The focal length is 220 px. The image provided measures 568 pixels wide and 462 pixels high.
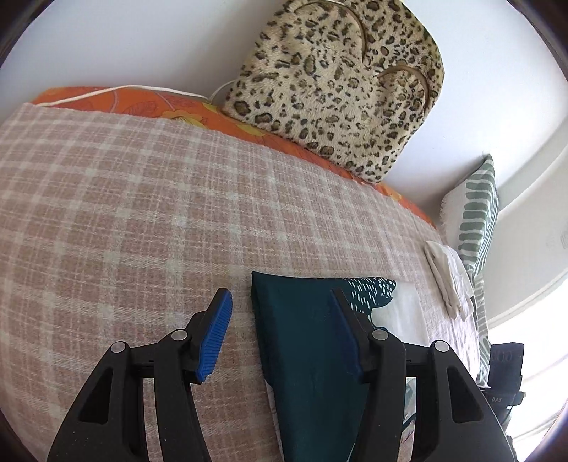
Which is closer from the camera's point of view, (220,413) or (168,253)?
(220,413)

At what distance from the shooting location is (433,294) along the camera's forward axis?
358mm

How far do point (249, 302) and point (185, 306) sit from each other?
4.8 centimetres

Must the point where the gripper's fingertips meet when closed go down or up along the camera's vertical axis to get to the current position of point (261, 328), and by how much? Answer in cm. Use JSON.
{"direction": "down", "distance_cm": 3.1}

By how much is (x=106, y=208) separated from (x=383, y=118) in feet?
1.44

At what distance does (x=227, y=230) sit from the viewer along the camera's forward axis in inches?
7.14

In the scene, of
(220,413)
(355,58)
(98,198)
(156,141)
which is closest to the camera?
(220,413)

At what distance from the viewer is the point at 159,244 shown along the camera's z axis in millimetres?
143

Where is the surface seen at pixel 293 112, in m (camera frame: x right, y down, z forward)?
(0.021, -0.193, 0.300)

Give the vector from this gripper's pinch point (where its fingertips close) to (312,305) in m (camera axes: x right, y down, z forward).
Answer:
(0.027, 0.021, 0.040)

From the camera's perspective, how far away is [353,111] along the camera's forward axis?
0.32 m

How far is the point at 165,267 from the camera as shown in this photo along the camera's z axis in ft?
0.45

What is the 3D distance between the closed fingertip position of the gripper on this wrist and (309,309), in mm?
50

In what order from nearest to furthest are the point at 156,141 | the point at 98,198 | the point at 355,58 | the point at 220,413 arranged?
1. the point at 220,413
2. the point at 98,198
3. the point at 156,141
4. the point at 355,58

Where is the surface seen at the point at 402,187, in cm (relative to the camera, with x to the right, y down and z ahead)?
(41.7, -16.8, 65.2)

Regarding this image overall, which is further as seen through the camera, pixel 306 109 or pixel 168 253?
pixel 306 109

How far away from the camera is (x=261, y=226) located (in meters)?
0.20

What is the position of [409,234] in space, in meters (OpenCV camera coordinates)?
(0.282, -0.003, 0.418)

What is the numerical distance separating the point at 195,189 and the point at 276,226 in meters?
0.09

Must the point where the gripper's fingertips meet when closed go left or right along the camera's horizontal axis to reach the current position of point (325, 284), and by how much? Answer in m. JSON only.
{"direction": "right", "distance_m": 0.040}

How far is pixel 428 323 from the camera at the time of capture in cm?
29.0

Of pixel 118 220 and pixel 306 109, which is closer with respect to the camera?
pixel 118 220

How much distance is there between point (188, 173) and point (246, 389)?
0.19 m

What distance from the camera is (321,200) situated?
284mm

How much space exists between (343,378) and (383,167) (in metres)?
0.41

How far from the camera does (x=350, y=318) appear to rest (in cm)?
8.4

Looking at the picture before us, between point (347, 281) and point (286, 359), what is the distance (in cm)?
9.8
